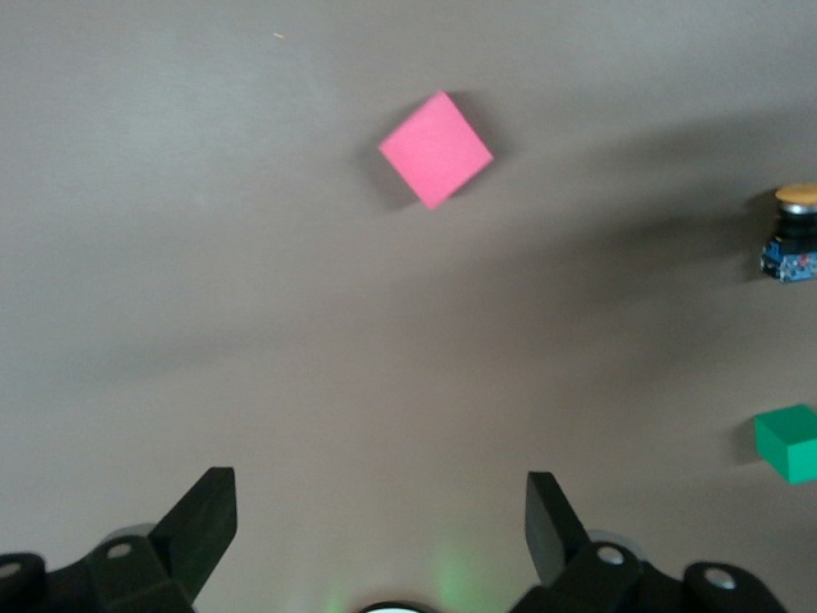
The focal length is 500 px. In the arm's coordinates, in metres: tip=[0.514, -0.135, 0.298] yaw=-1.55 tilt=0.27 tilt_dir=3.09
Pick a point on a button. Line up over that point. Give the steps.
Button: at (794, 234)
Spot straight below the gripper: (406, 265)
Error right in the picture ≈ 0.326 m
Error up in the picture ≈ 0.027 m
Picture right, in the arm's axes = (cos(yaw), sin(yaw)) = (cos(-1.55), sin(-1.55)) = (0.021, -1.000)
Picture up, in the arm's axes = (-sin(yaw), cos(yaw)) = (1.000, 0.021)
Move = error right * picture right + error up * picture up = 0.326 * (0.021, -1.000) + 0.027 * (1.000, 0.021) = (0.034, -0.325) m
New position = tip + move = (0.514, -0.135) + (0.034, -0.325) = (0.548, -0.460) m
Length of the move = sqrt(0.034^2 + (-0.325)^2) = 0.327 m
Lined up before moving (within 0.02 m)? 0.327 >= 0.02, so no
